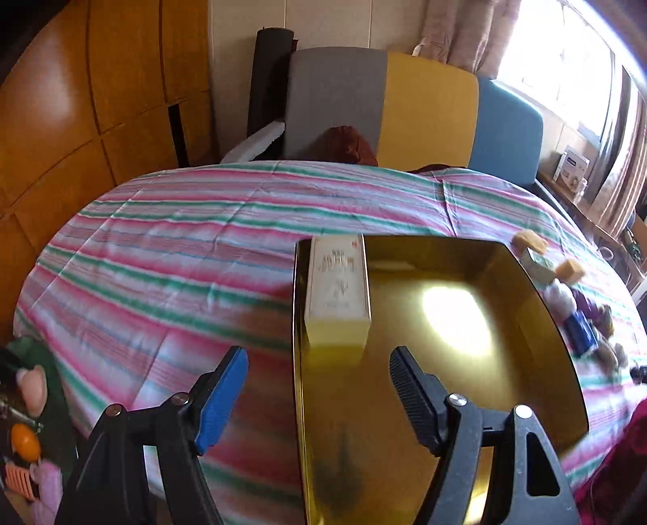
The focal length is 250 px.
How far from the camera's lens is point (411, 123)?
2.481 ft

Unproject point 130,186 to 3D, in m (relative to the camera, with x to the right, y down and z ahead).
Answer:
(-0.504, -0.258, 0.492)

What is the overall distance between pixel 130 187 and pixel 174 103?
0.61 m

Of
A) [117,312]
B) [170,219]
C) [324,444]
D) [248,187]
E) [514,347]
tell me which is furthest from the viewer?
[248,187]

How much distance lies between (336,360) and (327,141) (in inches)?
34.27

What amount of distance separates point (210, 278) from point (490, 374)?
1.127 feet

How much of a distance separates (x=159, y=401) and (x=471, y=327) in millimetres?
339

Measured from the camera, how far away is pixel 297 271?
0.743 ft

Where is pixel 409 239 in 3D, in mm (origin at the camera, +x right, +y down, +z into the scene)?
(105, -49, 269)

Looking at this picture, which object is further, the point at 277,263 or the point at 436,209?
the point at 436,209

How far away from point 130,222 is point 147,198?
0.10m

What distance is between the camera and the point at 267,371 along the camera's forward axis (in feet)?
0.71

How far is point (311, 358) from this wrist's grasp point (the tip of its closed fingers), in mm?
99

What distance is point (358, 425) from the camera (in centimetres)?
18.2

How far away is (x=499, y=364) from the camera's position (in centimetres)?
21.1

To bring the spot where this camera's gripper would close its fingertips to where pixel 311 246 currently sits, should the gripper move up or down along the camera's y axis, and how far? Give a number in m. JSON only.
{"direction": "up", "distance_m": 0.069}

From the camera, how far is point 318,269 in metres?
0.22

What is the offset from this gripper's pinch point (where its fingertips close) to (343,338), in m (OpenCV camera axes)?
(0.022, 0.014, 0.081)

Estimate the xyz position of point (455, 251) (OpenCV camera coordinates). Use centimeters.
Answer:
(17.4, -3.9, 28.0)

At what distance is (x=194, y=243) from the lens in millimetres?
332

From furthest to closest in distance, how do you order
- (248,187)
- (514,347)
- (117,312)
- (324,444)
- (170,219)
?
(248,187)
(170,219)
(117,312)
(514,347)
(324,444)

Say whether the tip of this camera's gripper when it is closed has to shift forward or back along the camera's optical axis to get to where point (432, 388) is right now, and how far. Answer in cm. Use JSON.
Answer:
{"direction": "back", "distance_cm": 4.9}

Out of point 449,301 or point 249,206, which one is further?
point 249,206

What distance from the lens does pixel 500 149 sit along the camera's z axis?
0.71m

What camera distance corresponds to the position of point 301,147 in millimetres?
910

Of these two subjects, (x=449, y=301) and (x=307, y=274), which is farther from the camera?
(x=449, y=301)

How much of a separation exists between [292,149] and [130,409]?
101.4 cm
